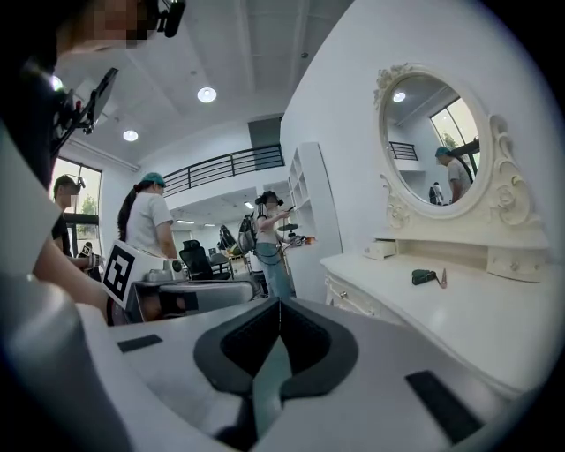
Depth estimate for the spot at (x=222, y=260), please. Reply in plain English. Roughly 2.44 m.
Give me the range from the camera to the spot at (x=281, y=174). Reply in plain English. Approximately 3.45 m.
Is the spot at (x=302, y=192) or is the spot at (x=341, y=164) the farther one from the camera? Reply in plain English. The more distant is the spot at (x=302, y=192).
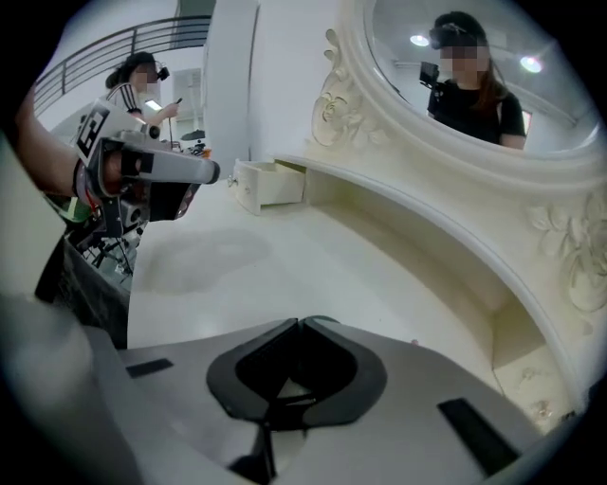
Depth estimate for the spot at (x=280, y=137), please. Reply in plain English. Roughly 0.50 m.
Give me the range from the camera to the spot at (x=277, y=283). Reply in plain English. Approximately 0.14 m.
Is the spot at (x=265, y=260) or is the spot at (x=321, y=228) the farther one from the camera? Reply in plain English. The more distant is the spot at (x=321, y=228).
